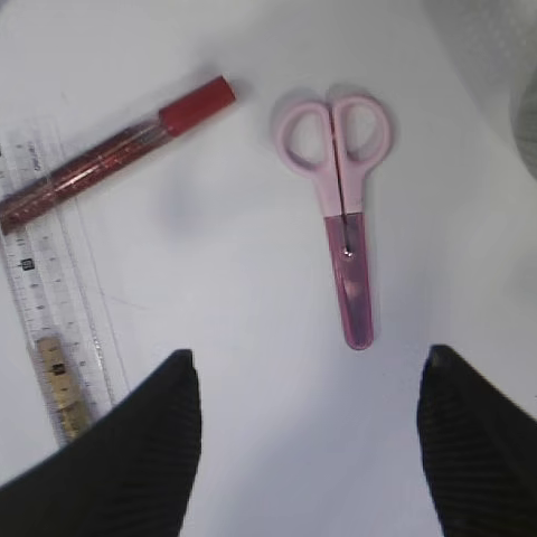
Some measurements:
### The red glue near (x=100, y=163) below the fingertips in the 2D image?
No.

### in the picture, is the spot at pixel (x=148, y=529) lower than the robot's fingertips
Yes.

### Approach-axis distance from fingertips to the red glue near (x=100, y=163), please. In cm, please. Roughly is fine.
Approx. 14 cm.

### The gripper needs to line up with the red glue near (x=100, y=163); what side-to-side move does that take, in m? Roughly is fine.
That's 0.09 m to the left.

